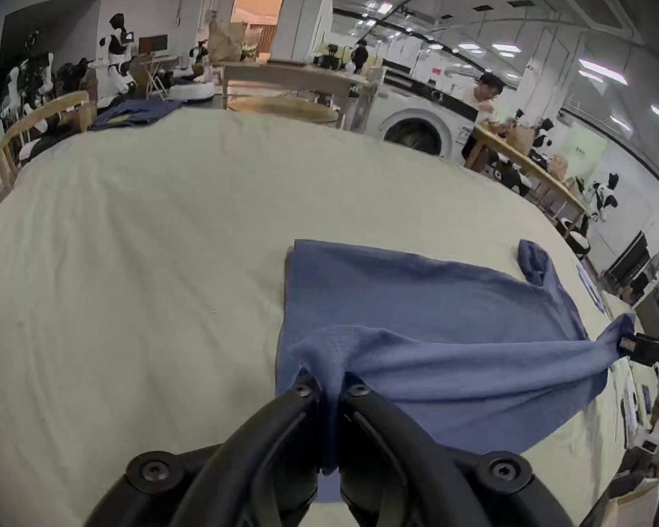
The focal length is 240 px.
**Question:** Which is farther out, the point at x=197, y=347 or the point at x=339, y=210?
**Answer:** Between the point at x=197, y=347 and the point at x=339, y=210, the more distant from the lens is the point at x=339, y=210.

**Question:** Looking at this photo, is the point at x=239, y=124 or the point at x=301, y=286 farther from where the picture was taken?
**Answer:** Between the point at x=239, y=124 and the point at x=301, y=286, the more distant from the lens is the point at x=239, y=124.

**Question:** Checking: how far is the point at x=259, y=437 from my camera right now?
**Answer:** From the lens, the point at x=259, y=437 is about 6.3 cm away.

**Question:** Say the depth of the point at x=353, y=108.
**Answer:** The point at x=353, y=108 lies at roughly 119.7 cm from the camera.

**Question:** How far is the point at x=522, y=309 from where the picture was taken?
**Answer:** The camera depth at the point at x=522, y=309 is 30.4 cm.

